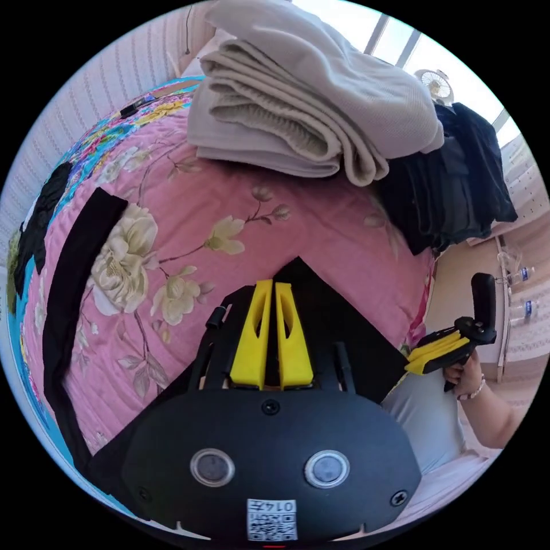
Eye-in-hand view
Operator: Kindly provide the distance between the surface at (293, 358) and the surface at (183, 184). [cm] A rough figure will do.
Robot: 26
Operator: I'm trying to figure out if the surface at (293, 358) or the surface at (146, 211) is closer to the camera. Which?
Robot: surface at (293, 358)
Operator: What distance separates the surface at (183, 184) from the camera? [cm] A rough figure will do.
Robot: 19
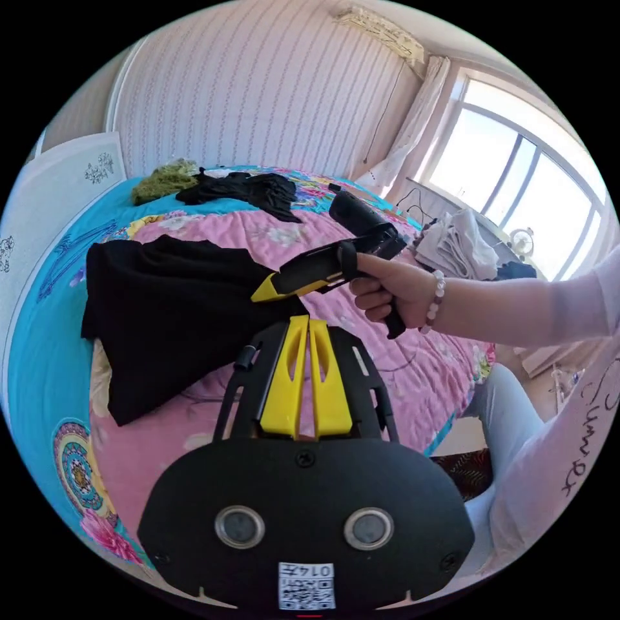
Operator: Kindly provide the distance between the surface at (402, 182) and the surface at (273, 159). [cm] A rough figure will do.
Robot: 138
Operator: I'm trying to figure out if the surface at (377, 447) or the surface at (282, 224) is closer to the camera. Which?
Robot: surface at (377, 447)
Operator: What distance separates the surface at (293, 386) from the camera? [cm] A rough figure will do.
Robot: 7
